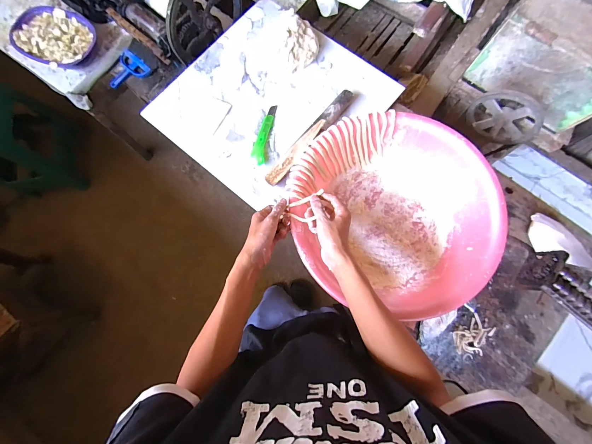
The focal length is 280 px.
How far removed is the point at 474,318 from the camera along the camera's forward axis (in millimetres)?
618

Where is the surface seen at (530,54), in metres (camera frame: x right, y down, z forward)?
(0.648, -0.462, 0.771)

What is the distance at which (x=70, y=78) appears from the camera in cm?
106.6

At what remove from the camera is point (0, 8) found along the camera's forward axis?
114.4cm

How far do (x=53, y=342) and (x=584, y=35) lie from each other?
85.31 inches

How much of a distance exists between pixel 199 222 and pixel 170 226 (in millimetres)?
162

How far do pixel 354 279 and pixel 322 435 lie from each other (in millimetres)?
232

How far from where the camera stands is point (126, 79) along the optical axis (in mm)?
1031

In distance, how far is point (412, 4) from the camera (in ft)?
3.590

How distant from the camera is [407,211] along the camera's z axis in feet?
2.177

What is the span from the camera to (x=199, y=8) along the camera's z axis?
0.788 m

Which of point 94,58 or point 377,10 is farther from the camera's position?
point 377,10

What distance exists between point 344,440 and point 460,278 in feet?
1.336

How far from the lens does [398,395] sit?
0.332 meters

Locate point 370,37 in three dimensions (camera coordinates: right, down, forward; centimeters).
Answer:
(33.5, -83.5, 126.0)

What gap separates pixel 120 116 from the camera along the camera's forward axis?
60.47 inches

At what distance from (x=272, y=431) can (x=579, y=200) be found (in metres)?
1.972

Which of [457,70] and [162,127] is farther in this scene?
[457,70]

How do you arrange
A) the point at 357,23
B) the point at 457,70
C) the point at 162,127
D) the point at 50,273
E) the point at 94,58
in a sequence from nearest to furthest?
the point at 162,127 → the point at 457,70 → the point at 94,58 → the point at 357,23 → the point at 50,273

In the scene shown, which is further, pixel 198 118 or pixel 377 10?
pixel 377 10

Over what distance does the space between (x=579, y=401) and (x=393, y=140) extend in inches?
64.42

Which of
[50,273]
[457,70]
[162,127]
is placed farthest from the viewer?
[50,273]

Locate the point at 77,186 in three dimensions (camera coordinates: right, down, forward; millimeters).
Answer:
(-1229, -200, 1567)
